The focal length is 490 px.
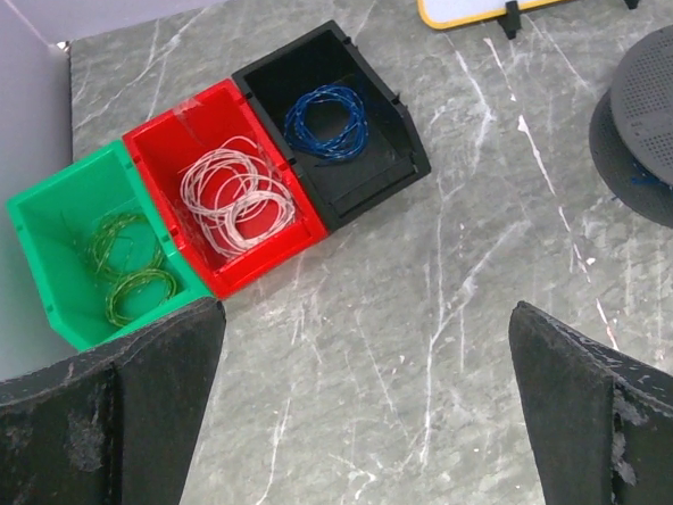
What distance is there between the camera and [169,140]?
508 mm

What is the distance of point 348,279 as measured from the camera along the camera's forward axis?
1.609 feet

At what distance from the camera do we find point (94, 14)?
64.2 cm

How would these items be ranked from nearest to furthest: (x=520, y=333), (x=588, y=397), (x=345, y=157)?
(x=588, y=397), (x=520, y=333), (x=345, y=157)

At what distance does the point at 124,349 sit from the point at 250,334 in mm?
391

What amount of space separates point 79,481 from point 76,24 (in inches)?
28.12

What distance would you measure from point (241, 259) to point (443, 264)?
194 millimetres

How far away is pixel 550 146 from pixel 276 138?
11.19 inches

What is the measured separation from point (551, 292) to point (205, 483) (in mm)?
363

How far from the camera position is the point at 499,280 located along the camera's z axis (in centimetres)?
46.3

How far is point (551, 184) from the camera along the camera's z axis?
486 millimetres

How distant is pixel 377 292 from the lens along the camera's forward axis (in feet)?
1.58

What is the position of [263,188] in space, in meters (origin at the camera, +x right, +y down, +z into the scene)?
(-0.076, -0.068, 0.531)

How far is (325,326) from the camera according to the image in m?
0.48

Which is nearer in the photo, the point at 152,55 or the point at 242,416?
the point at 242,416

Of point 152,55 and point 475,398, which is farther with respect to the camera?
point 152,55

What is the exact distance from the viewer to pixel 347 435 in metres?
0.44

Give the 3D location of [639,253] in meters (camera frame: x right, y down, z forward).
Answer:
(0.294, 0.001, 0.448)

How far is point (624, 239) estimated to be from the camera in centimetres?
45.5

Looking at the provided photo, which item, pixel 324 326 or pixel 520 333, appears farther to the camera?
pixel 324 326

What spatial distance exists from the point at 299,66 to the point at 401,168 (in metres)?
0.16

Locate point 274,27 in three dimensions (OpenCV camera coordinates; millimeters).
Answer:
(-75, -277, 613)

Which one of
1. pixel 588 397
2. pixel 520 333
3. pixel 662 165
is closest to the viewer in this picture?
pixel 588 397
